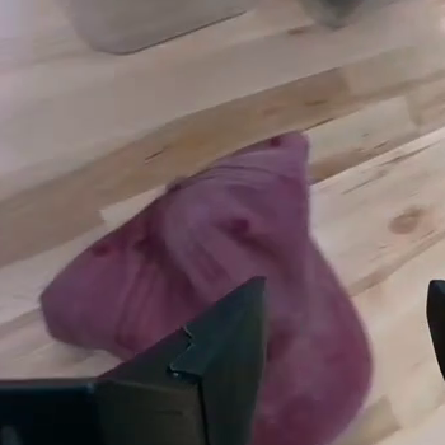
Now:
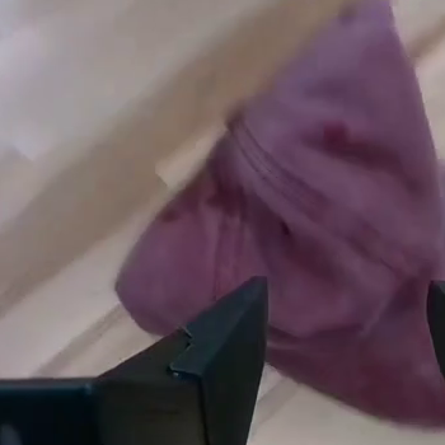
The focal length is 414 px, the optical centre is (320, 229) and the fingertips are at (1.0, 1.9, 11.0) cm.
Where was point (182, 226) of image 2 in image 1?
[108, 261]
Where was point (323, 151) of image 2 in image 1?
[229, 236]
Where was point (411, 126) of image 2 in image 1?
[295, 233]
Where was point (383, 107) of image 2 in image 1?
[278, 215]
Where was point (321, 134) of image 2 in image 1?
[229, 224]
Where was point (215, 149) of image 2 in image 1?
[152, 205]
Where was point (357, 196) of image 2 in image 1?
[245, 273]
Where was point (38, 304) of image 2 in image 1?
out of view
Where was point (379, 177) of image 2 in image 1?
[265, 263]
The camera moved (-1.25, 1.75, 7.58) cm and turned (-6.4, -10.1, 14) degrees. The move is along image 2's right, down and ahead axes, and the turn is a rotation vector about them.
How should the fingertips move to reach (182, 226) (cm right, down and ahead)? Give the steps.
Same point in image 1: (108, 261)
Lens distortion: small
With the camera's turn undone = (108, 261) rotated by (6.4, 10.1, -14) degrees = (201, 253)
Parallax in y = 253 - 226 = 27 px
Pixels from centre = 253 - 229 = 24 px
Depth = (focal length · move down - pixels from centre · move ahead) / parallax = (414 · 1.75 - 24 · 7.58) / 27 = (724.5 - 181.92) / 27 = 542.58 / 27 = 20.1 cm
Right of the camera = (x - centre x) · depth / focal length = (182 - 320) · 20.1 / 414 = -6.7 cm
Down from the camera = (y - centre y) · depth / focal length = (226 - 229) · 20.1 / 414 = -0.1 cm
From the fingertips = (right, down, depth) - fingertips = (-6.7, -0.1, 20.1) - (1.0, 1.9, 11.0) = (-7.7, -2.0, 9.1) cm
Between the fingers? no
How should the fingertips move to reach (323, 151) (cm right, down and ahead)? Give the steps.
Same point in image 1: (229, 236)
Lens distortion: small
With the camera's turn undone = (229, 236) rotated by (6.4, 10.1, -14) degrees = (301, 203)
Parallax in y = 203 - 151 = 52 px
Pixels from centre = 203 - 229 = -26 px
Depth = (focal length · move down - pixels from centre · move ahead) / parallax = (414 · 1.75 - (-26) · 7.58) / 52 = (724.5 - (-197.08)) / 52 = 921.58 / 52 = 17.7 cm
Right of the camera = (x - centre x) · depth / focal length = (323 - 320) · 17.7 / 414 = 0.1 cm
Down from the camera = (y - centre y) · depth / focal length = (151 - 229) · 17.7 / 414 = -3.3 cm
From the fingertips = (right, down, depth) - fingertips = (0.1, -3.3, 17.7) - (1.0, 1.9, 11.0) = (-0.9, -5.2, 6.7) cm
Between the fingers? no
